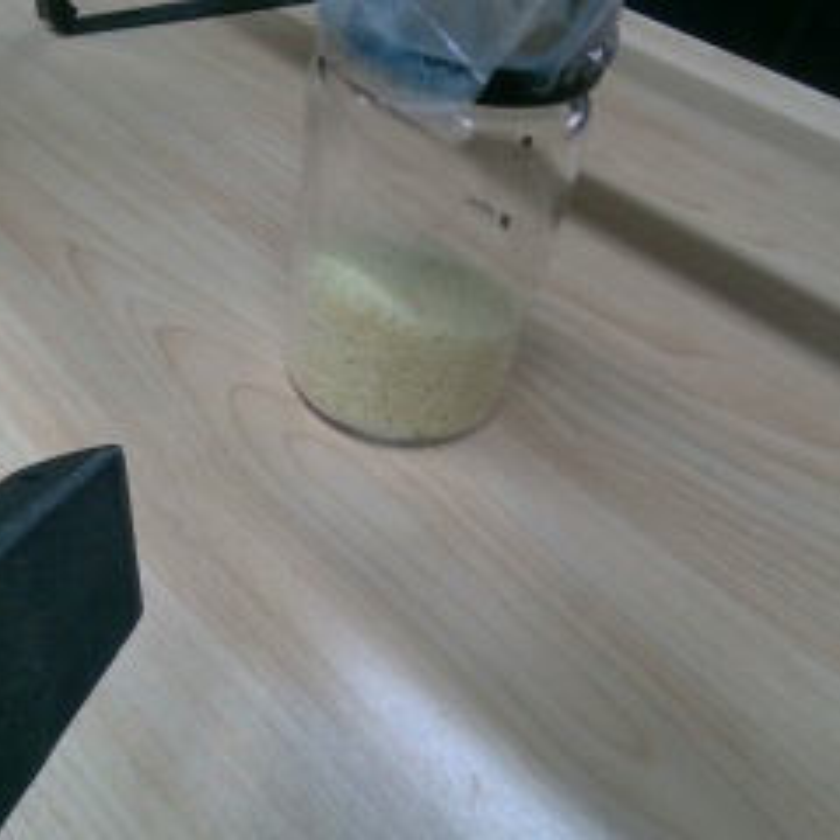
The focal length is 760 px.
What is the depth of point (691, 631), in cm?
16.4
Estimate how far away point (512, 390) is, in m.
0.209
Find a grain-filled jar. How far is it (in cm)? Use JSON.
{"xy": [442, 127], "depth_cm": 12.8}
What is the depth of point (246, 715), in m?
0.134
